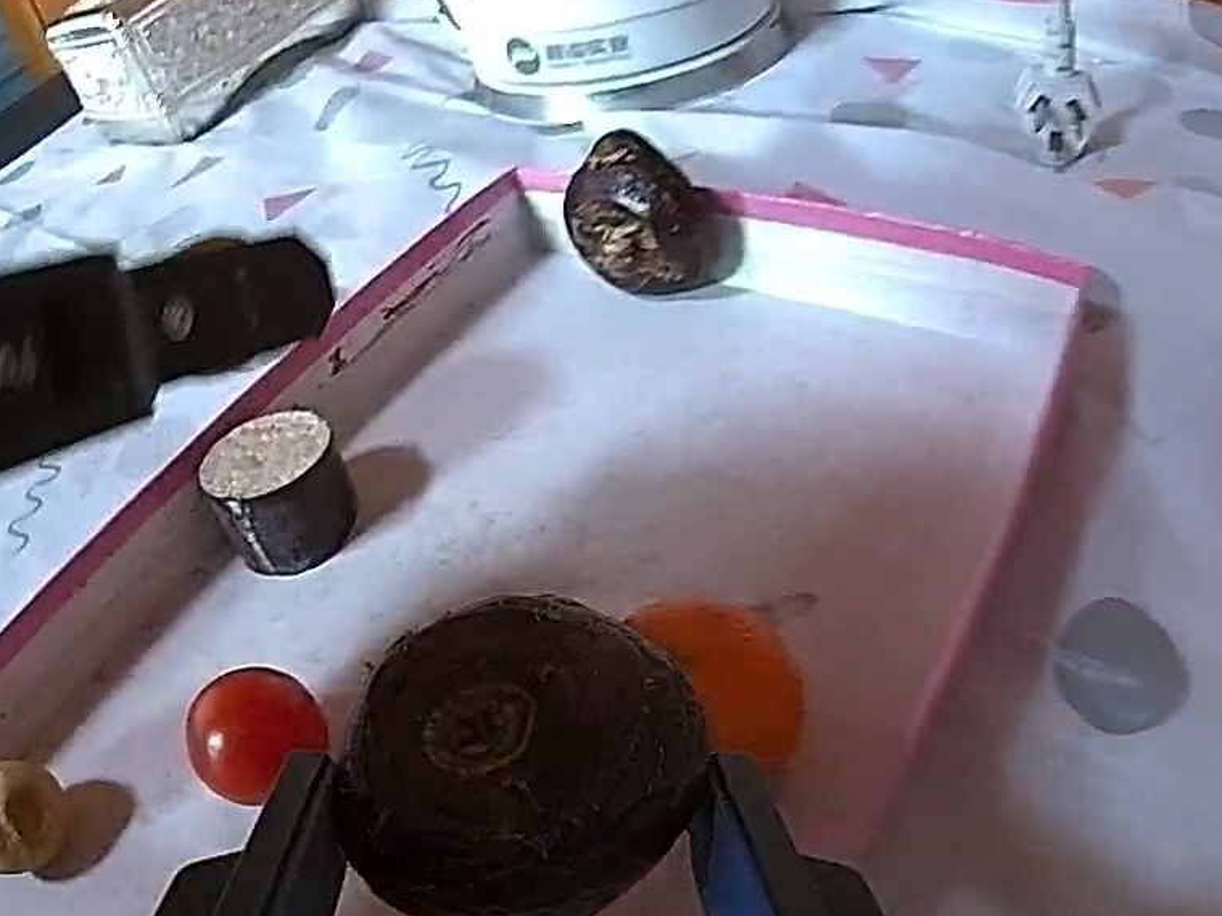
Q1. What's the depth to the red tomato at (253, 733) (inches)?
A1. 7.3 inches.

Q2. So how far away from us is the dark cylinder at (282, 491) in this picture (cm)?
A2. 23.0 centimeters.

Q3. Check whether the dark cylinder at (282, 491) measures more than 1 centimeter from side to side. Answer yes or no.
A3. Yes.

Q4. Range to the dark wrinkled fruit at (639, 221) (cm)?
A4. 26.1 centimeters.

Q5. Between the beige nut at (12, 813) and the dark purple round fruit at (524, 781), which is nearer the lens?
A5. The dark purple round fruit.

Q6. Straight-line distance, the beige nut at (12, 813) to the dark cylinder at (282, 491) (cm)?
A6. 9.8 centimeters.

